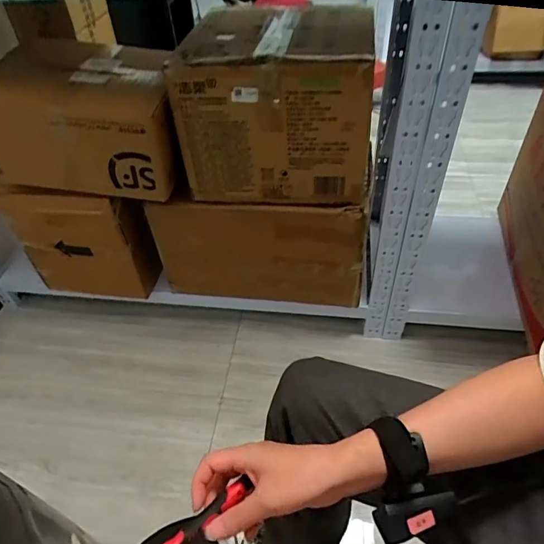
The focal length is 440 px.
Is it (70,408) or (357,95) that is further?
(70,408)

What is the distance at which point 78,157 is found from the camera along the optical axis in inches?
34.36

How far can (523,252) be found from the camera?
3.566 feet

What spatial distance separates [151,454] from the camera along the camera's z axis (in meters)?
1.05

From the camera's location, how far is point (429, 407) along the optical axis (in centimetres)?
39.9

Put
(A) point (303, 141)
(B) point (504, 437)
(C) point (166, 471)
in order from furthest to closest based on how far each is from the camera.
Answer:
1. (C) point (166, 471)
2. (A) point (303, 141)
3. (B) point (504, 437)

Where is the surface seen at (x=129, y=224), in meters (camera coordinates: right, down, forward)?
(-0.332, -0.110, 1.013)

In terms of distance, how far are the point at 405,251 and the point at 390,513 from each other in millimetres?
691

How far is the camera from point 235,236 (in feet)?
3.29

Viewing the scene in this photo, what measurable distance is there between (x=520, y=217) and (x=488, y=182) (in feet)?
1.90

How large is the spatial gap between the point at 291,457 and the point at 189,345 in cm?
92.6

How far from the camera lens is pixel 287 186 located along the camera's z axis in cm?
90.2

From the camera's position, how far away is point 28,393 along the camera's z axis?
114.9 cm

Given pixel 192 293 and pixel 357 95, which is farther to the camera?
pixel 192 293

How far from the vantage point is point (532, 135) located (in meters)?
1.17

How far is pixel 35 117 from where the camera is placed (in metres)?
0.81

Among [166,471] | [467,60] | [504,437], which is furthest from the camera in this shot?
[166,471]

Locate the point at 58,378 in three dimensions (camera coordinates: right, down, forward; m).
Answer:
(-0.577, 0.289, 1.179)

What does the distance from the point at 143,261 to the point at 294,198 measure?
1.449 feet

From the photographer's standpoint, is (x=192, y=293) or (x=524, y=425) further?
(x=192, y=293)

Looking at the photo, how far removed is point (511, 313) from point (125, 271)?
0.98 m

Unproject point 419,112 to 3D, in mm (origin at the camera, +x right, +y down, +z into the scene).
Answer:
(253, -274, 748)

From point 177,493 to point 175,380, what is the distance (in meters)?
0.28
